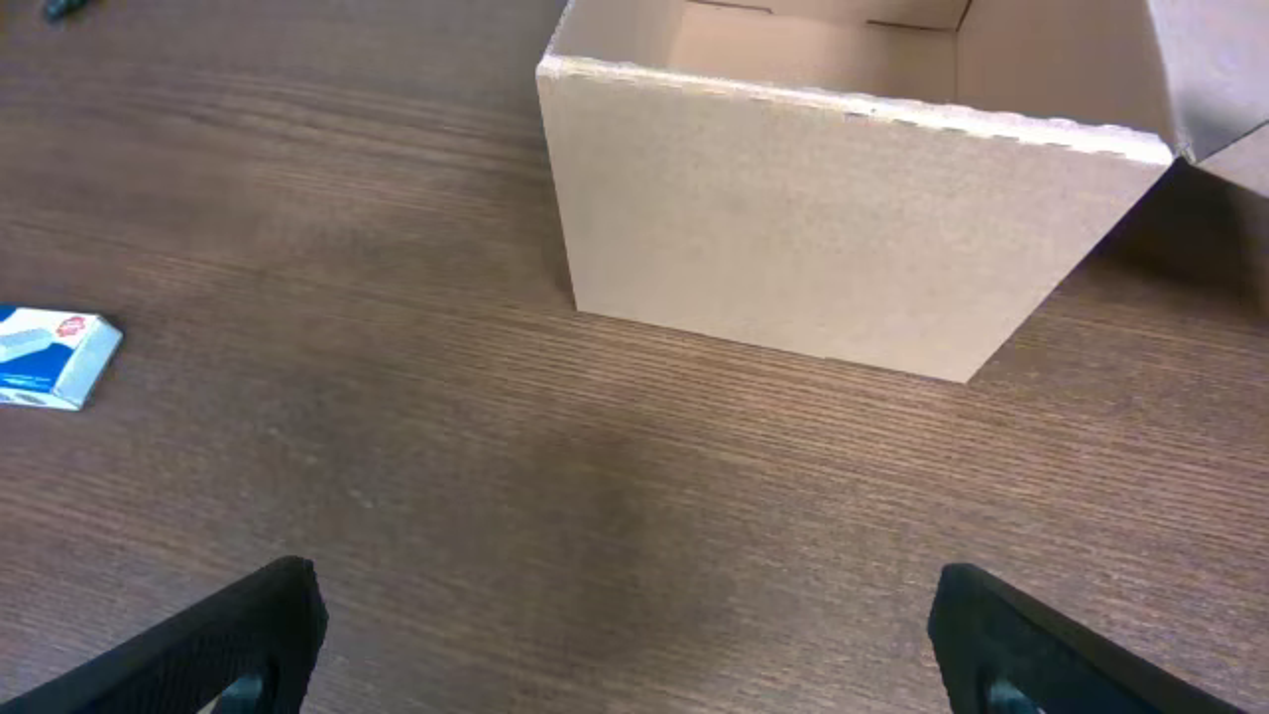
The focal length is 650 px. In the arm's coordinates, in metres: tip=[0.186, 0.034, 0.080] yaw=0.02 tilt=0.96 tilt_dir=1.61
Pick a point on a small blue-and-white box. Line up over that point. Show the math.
Small blue-and-white box: pixel (60, 346)
Spot straight below the gripper: (640, 653)
Offset right in the image ≈ -0.195 m
Offset up in the image ≈ 0.092 m
Image right, in the arm's axes = (cos(yaw), sin(yaw)) = (cos(0.02), sin(0.02)) = (1.000, 0.020)
Image up, in the arm's axes = (-sin(yaw), cos(yaw)) = (-0.020, 1.000)
Move = offset right * image right + offset up * image up = -0.195 * (1.000, 0.020) + 0.092 * (-0.020, 1.000) = (-0.197, 0.088) m
Target = tip + move = (0.186, 0.034) + (-0.197, 0.088) = (-0.011, 0.122) m
Length of the move = sqrt((-0.197)^2 + 0.088^2) = 0.216 m
Lined up before moving (within 0.02 m)? 0.216 >= 0.02, so no
